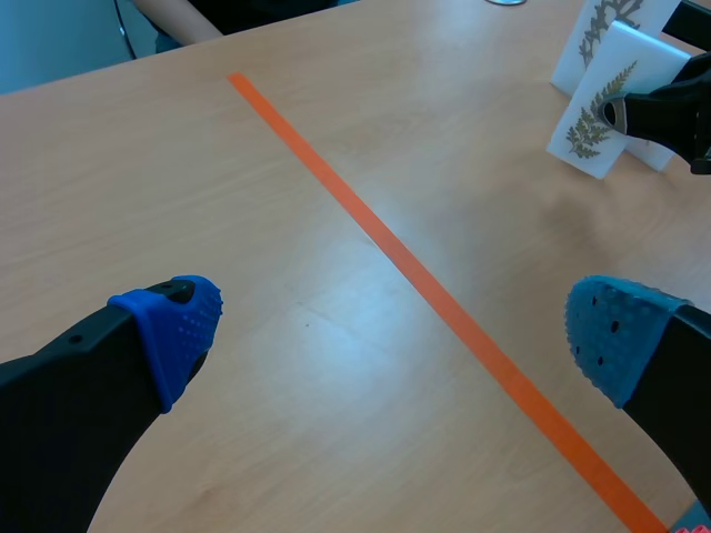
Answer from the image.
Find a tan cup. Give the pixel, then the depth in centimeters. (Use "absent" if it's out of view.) absent
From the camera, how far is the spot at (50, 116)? around 46.2 cm
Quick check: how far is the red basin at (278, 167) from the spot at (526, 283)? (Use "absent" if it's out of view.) absent
